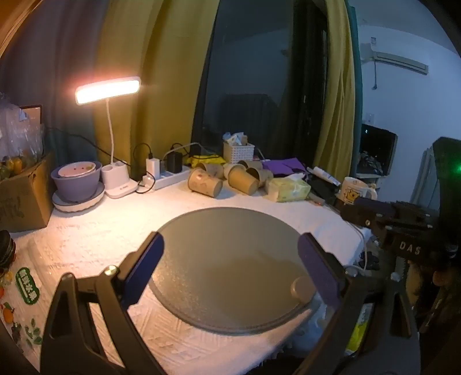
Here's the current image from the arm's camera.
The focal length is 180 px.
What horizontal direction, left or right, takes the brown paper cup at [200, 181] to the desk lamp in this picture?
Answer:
Left.
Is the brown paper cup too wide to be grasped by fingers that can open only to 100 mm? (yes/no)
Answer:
No.
